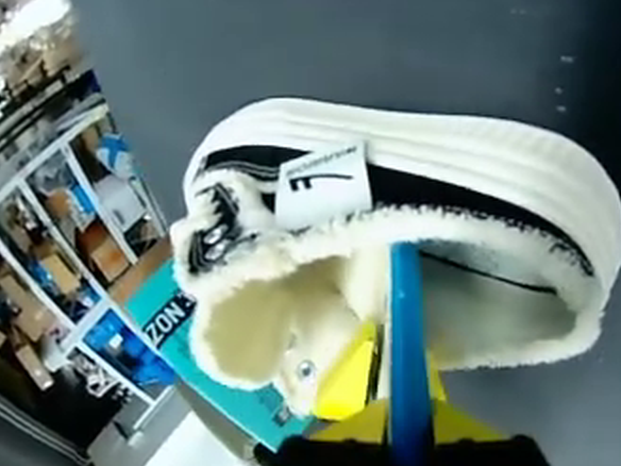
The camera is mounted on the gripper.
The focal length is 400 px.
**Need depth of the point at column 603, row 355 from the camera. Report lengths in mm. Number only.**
153

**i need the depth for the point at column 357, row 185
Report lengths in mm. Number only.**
130

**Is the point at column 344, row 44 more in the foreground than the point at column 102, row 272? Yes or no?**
yes

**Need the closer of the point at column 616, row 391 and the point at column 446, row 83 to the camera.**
point at column 446, row 83

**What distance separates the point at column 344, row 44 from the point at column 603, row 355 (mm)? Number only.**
195

